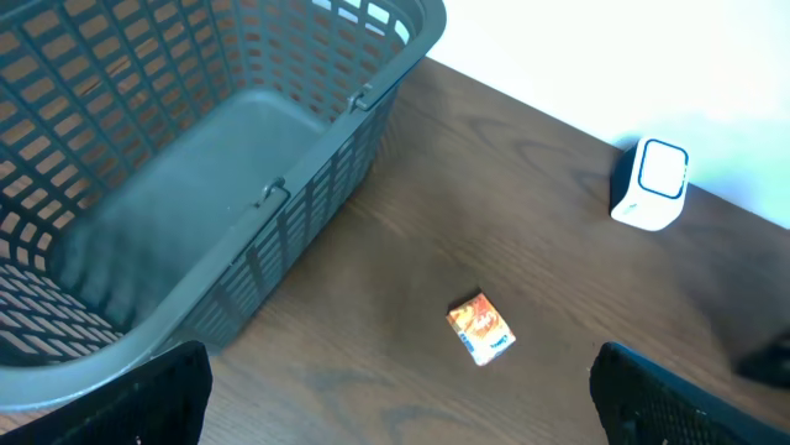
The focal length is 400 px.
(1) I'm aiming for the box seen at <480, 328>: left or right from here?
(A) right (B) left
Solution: A
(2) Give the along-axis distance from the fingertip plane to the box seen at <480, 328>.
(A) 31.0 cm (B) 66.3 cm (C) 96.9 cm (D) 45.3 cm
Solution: A
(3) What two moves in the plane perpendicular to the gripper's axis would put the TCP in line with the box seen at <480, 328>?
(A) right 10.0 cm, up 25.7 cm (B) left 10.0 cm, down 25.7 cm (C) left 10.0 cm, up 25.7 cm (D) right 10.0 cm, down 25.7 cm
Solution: D
